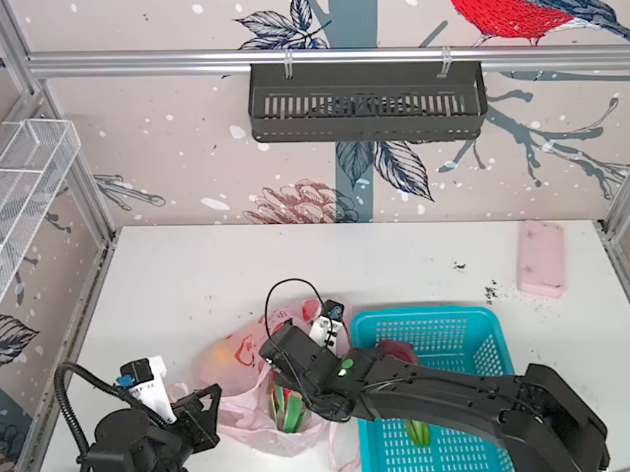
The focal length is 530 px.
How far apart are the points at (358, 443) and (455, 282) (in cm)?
47.8
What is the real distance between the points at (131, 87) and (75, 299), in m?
0.482
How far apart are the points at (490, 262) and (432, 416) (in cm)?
67.3
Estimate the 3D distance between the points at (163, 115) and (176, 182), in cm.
16.3
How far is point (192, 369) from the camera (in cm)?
96.8
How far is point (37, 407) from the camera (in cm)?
101.3
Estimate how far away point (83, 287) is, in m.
1.210
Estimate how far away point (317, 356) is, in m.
0.694
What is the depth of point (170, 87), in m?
1.041
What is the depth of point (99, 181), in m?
1.197
